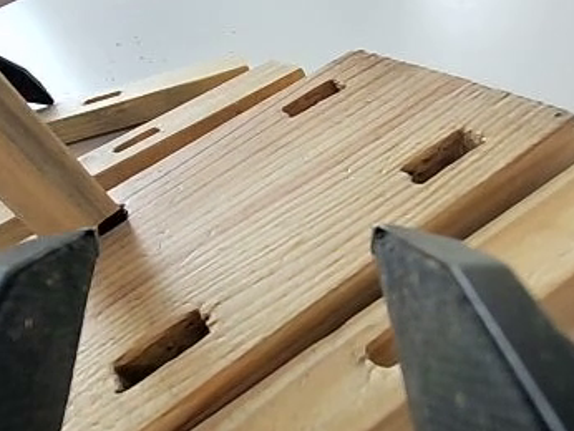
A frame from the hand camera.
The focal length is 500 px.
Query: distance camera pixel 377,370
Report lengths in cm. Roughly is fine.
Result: Roughly 14 cm from the viewpoint.
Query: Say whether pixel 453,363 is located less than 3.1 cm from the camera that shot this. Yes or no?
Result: No.
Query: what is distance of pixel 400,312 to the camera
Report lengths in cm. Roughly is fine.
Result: Close to 9 cm.
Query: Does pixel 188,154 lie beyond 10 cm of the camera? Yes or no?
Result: Yes.
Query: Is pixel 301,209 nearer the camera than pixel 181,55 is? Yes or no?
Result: Yes.
